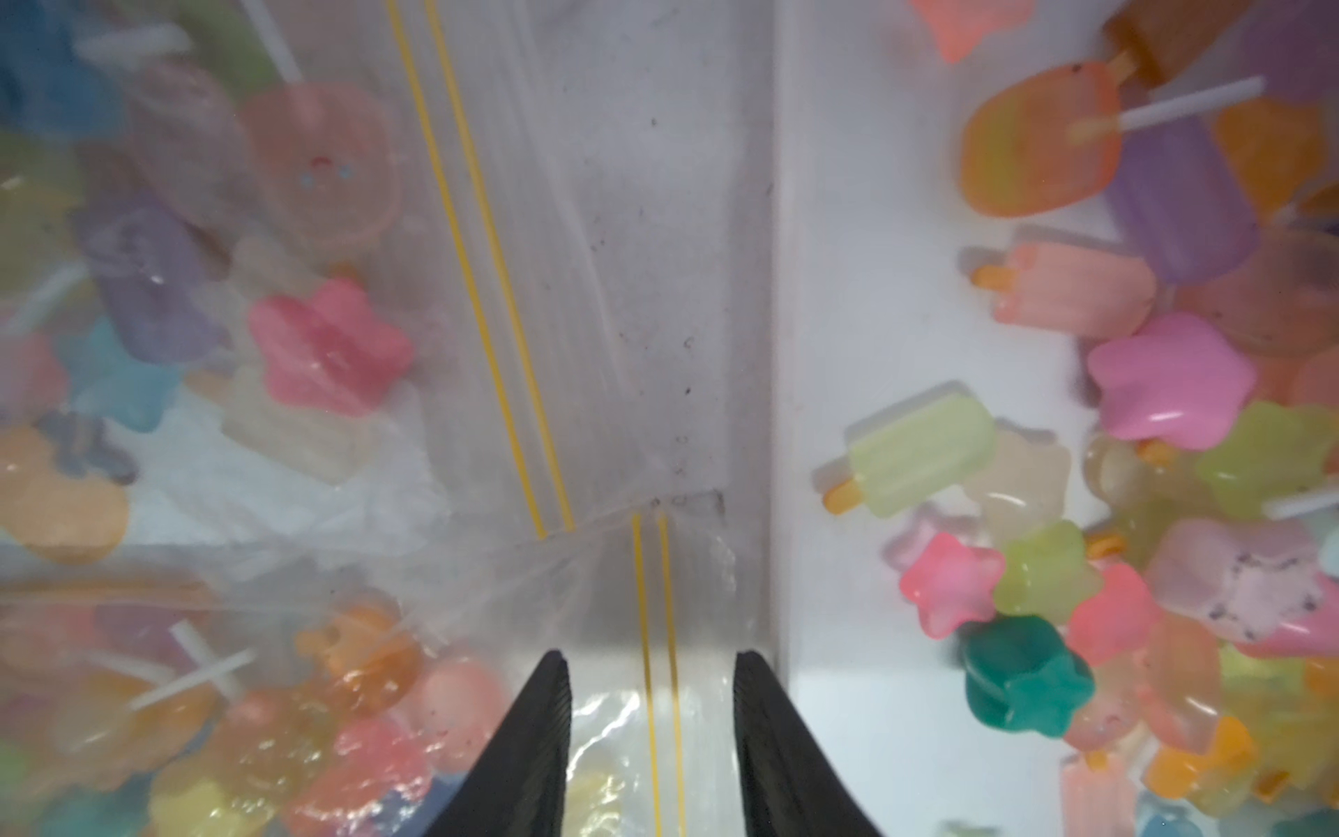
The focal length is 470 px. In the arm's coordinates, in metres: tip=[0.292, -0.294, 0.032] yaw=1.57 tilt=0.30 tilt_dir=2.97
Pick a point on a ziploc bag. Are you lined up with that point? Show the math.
Ziploc bag: pixel (309, 358)
Spot straight below the gripper: (657, 639)
Error right in the image ≈ -0.060 m
Error up in the image ≈ 0.061 m
Image right, in the arm's axes = (cos(yaw), sin(yaw)) = (cos(1.57), sin(1.57)) = (0.001, 1.000)
Image up, in the arm's axes = (-sin(yaw), cos(yaw)) = (-1.000, 0.001)
Move = error right × image right + error up × image up = -0.060 × (0.001, 1.000) + 0.061 × (-1.000, 0.001) = (-0.061, -0.060) m
Target = tip + move = (0.292, -0.294) + (-0.061, -0.060) = (0.231, -0.354) m
Length of the move = √((-0.061)² + (-0.060)²) = 0.086 m
Lined up (within 0.02 m)? 0.086 ≥ 0.02, so no
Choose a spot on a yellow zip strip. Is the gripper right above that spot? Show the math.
Yellow zip strip: pixel (420, 109)
Spot straight below the gripper: (657, 639)
Error right in the image ≈ -0.040 m
Error up in the image ≈ 0.100 m
Image right, in the arm's axes = (cos(yaw), sin(yaw)) = (cos(1.57), sin(1.57)) = (0.001, 1.000)
Image up, in the arm's axes = (-sin(yaw), cos(yaw)) = (-1.000, 0.001)
Move = error right × image right + error up × image up = -0.040 × (0.001, 1.000) + 0.100 × (-1.000, 0.001) = (-0.100, -0.040) m
Target = tip + move = (0.292, -0.294) + (-0.100, -0.040) = (0.192, -0.334) m
Length of the move = √((-0.100)² + (-0.040)²) = 0.108 m
Lined up (within 0.02 m)? 0.108 ≥ 0.02, so no
